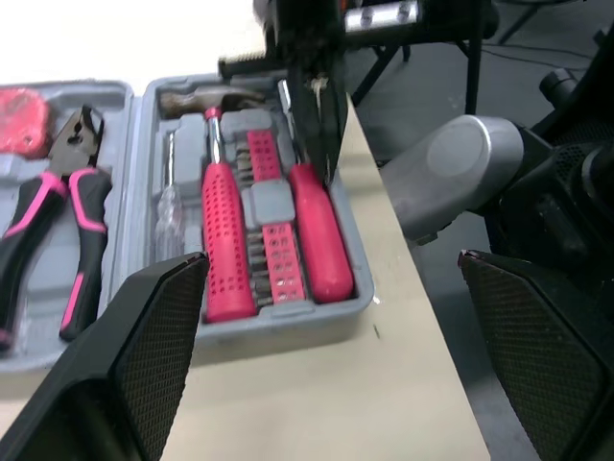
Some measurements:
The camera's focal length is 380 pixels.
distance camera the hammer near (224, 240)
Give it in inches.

8.1 inches.

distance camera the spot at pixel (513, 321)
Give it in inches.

3.1 inches.

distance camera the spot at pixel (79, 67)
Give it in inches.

12.4 inches.

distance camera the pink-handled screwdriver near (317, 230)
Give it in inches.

8.1 inches.

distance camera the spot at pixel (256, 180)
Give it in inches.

9.1 inches.

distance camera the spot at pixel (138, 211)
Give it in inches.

8.3 inches.

